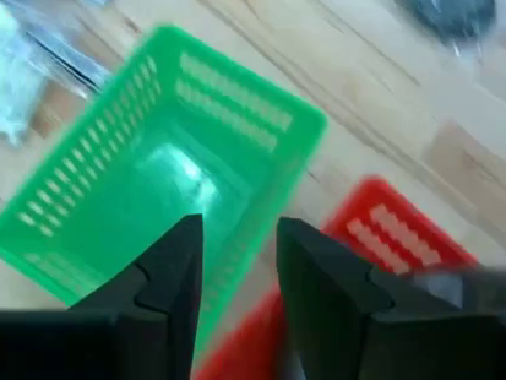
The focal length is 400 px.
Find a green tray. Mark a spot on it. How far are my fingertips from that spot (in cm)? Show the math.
Where the fingertips would meet: pixel (241, 229), depth ≈ 10.9 cm
Green tray: pixel (192, 140), depth ≈ 26.7 cm
Ahead = object depth - fingertip depth = 26.7 - 10.9 = 15.8 cm
Right of the fingertips ≈ -1.7 cm
Down from the fingertips ≈ -3.3 cm
Straight-line distance = sqrt(ahead^2 + right^2 + down^2) = sqrt(15.8^2 + (-1.7)^2 + (-3.3)^2) = 16.2 cm
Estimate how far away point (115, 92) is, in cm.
21.4
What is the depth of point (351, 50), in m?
0.303
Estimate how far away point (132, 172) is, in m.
0.256
